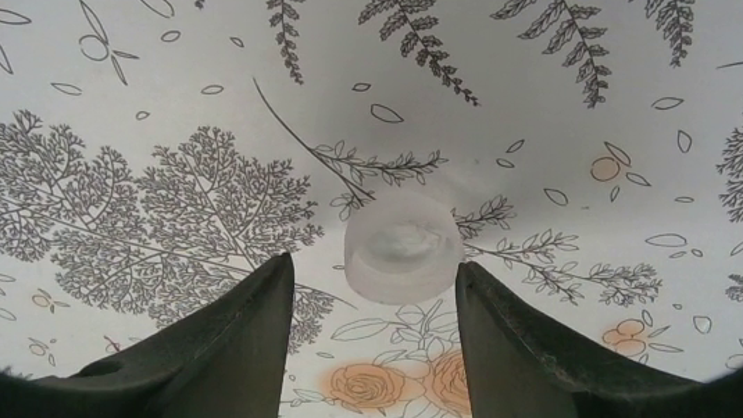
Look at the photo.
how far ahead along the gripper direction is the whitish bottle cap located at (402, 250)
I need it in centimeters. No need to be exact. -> approx. 1 cm
